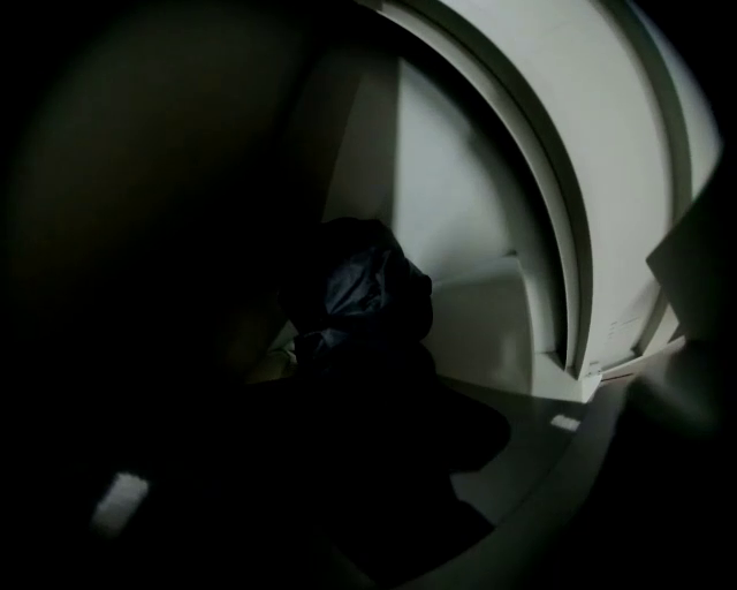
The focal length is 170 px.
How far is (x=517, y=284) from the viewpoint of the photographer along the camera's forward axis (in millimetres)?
117

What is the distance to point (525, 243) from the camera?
94mm

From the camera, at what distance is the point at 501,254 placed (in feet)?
0.370
